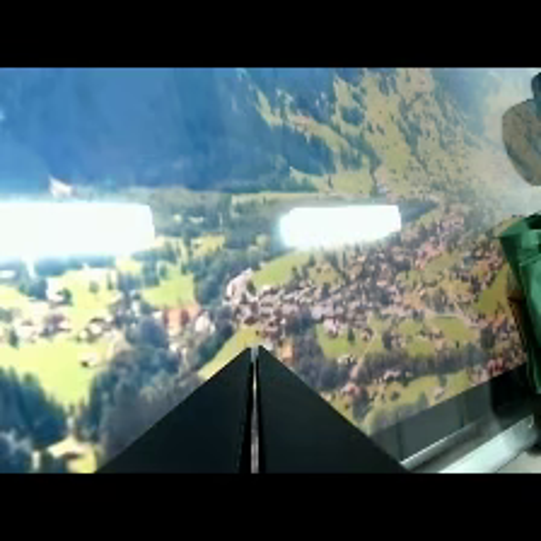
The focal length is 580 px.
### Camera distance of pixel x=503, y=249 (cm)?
85.5 centimeters

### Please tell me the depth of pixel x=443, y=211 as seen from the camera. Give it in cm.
75.5 centimeters

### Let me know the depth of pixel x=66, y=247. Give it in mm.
404 millimeters

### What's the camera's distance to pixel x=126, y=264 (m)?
0.434 meters

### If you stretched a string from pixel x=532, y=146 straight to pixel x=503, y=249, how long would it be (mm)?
247 millimeters

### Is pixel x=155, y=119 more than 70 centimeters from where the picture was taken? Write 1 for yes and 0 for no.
0

